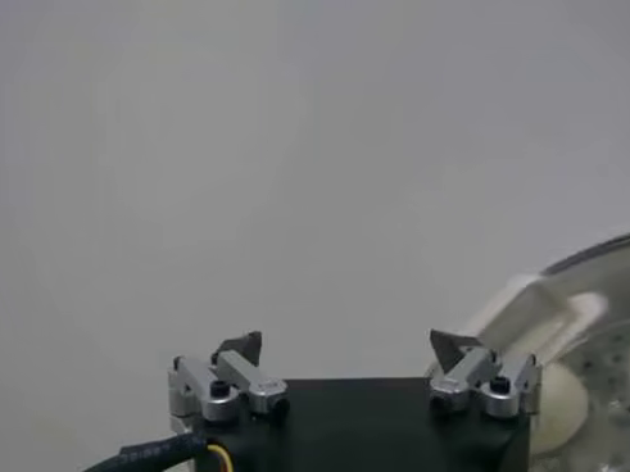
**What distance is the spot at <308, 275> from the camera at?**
approximately 57.9 cm

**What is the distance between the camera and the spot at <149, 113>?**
approximately 56.2 cm

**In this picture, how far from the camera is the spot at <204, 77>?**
approximately 56.4 cm

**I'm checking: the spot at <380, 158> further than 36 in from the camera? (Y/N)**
N

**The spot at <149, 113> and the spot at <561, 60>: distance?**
approximately 57.2 cm

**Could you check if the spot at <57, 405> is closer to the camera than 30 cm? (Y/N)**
N

